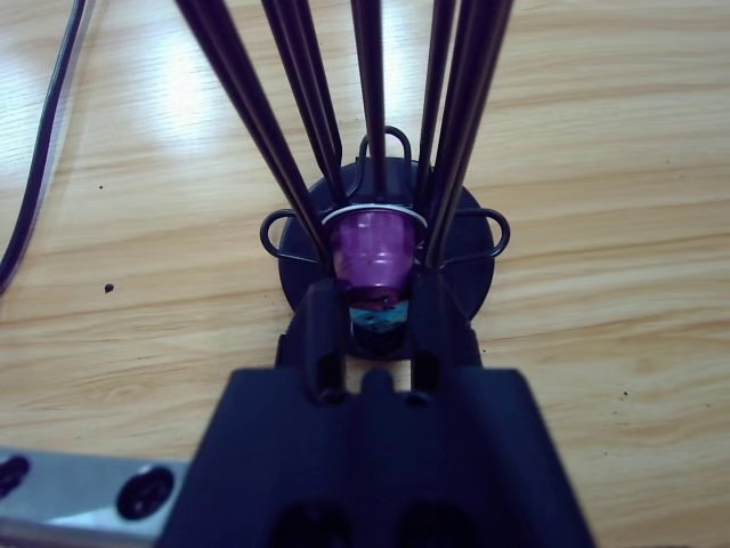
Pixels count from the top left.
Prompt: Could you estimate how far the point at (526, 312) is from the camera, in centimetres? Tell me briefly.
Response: It's roughly 16.9 centimetres from the lens.

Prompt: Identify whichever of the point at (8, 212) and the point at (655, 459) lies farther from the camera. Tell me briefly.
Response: The point at (8, 212), it's more distant.

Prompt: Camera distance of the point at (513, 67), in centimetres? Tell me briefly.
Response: Its depth is about 21.0 centimetres.

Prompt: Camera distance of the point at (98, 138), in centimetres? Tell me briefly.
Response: 20.3 centimetres or so.

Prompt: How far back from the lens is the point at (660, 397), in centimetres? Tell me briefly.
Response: Its depth is about 15.7 centimetres.

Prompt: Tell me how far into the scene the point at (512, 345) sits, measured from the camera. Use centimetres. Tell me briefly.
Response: I'd say 16.5 centimetres.

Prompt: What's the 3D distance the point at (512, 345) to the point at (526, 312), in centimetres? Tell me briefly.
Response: My estimate is 1.9 centimetres.

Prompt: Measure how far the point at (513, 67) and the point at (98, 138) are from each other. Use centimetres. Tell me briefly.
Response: ~26.0 centimetres

